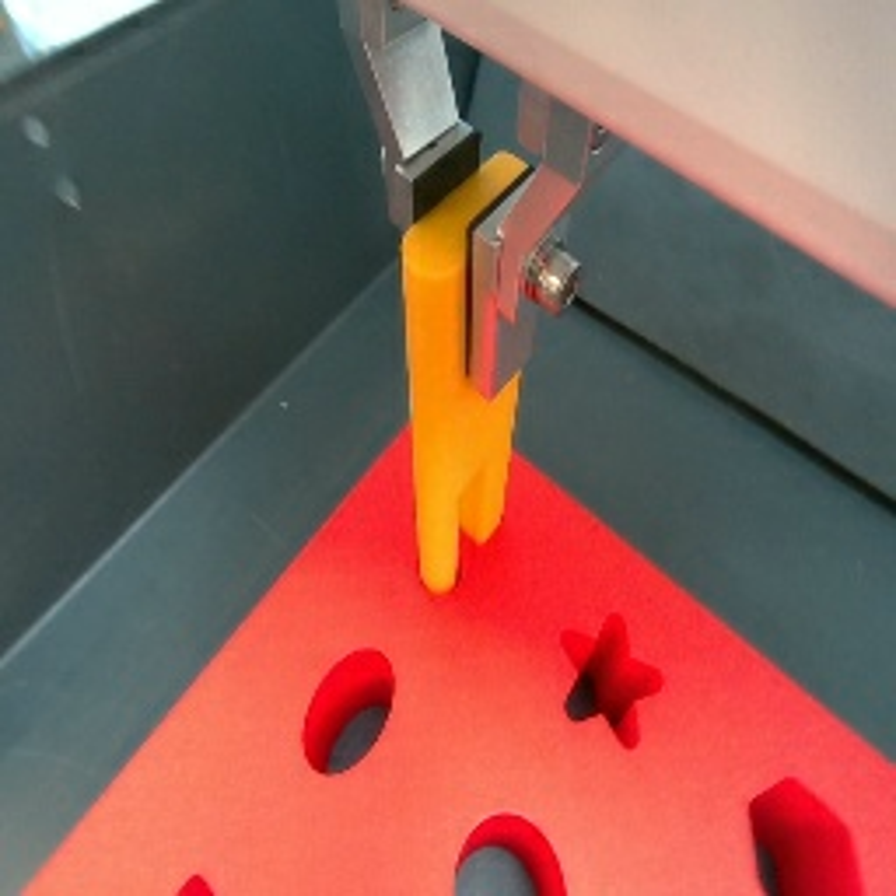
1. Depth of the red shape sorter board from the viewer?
About 17.5 cm.
